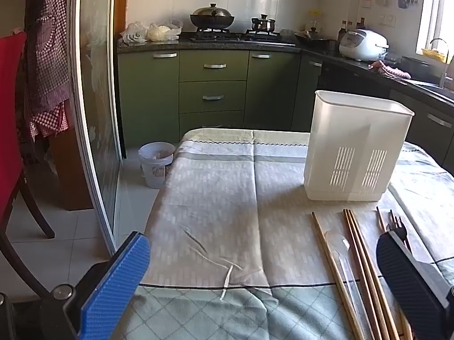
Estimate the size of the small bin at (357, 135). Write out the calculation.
Actual size ≈ 16.4 cm
Opposite edges: (350, 200), (365, 96)
Apparent size = √((365 - 350)² + (200 - 96)²) = 105 px
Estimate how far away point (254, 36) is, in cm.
191.8
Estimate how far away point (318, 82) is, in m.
1.742
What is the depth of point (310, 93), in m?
1.849
